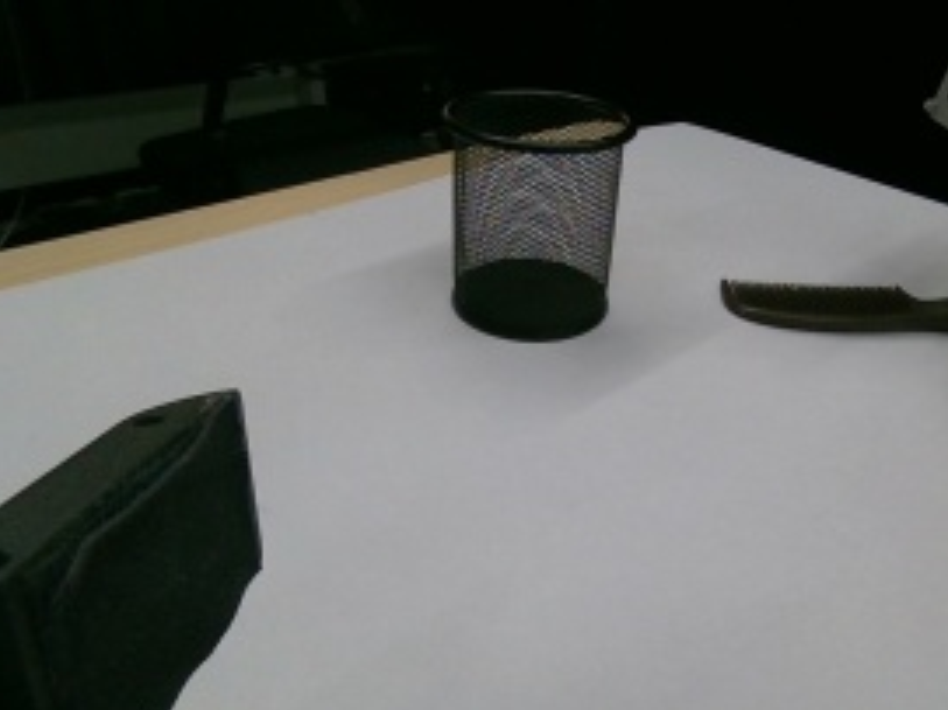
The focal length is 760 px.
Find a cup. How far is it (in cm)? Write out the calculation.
Pixel: (512, 295)
Opposite edges: (540, 92), (540, 341)
Size in the image = 341 − 92 = 249 px
Real size ≈ 12.7 cm
Distance = focal length × real size ÷ size in the image = 760 × 12.7 ÷ 249 = 38.8 cm
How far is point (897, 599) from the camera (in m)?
0.261
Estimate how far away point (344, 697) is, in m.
0.215
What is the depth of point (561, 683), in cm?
22.4
